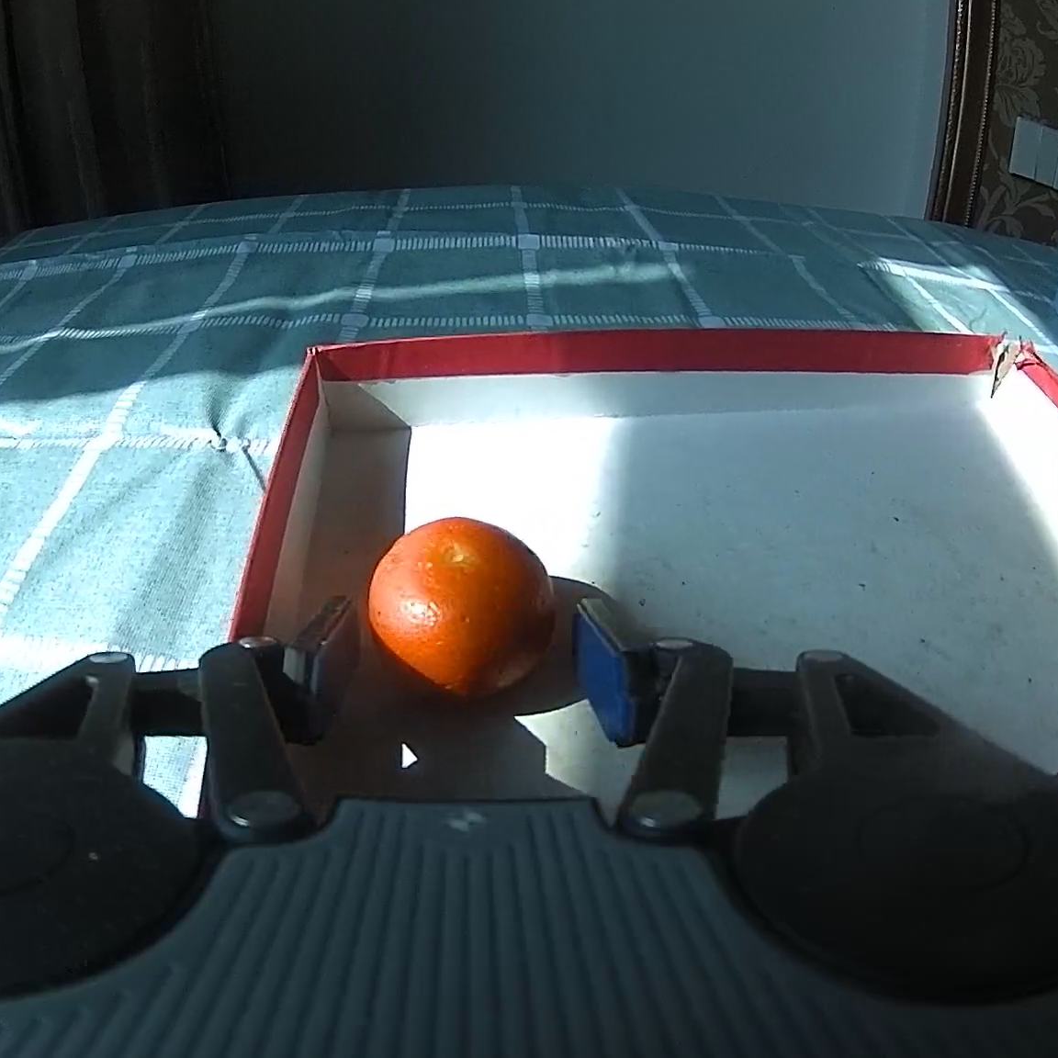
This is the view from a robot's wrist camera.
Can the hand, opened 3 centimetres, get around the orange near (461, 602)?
No
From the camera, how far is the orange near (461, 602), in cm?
Approx. 14.3 centimetres
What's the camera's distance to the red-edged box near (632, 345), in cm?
Approx. 24.5 centimetres
